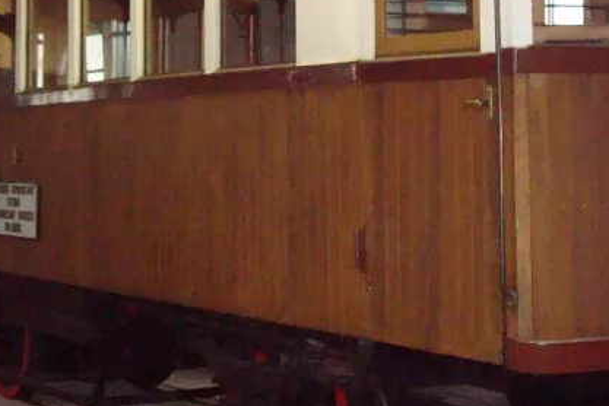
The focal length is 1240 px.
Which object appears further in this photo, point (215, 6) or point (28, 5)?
point (28, 5)

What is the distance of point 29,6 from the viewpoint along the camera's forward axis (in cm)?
680

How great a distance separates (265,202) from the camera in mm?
5017

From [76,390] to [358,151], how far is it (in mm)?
4148

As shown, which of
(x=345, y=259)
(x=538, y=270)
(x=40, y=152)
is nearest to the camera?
(x=538, y=270)

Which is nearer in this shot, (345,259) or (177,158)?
(345,259)

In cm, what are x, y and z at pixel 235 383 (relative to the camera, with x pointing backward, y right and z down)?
(-548, -30, 78)

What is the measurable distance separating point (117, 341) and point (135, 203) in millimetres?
1257

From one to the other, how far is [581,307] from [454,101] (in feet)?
2.59

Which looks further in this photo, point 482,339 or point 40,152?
point 40,152

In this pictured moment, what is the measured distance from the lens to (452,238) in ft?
13.6

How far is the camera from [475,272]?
13.4ft

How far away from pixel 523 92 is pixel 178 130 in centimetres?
206

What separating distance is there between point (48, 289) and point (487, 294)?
3.50 m

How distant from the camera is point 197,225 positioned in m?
5.46

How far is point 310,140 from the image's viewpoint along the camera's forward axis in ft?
15.6

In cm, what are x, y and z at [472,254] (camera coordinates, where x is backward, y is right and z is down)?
(-408, 55, 17)

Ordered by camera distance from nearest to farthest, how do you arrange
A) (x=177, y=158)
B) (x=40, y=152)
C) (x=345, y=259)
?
1. (x=345, y=259)
2. (x=177, y=158)
3. (x=40, y=152)

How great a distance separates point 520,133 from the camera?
12.8 feet

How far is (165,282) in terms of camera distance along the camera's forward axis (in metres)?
5.70

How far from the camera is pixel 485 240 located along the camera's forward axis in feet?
13.2

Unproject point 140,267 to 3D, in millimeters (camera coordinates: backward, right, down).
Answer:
(-5877, -767, 302)

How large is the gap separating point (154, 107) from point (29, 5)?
1.52m
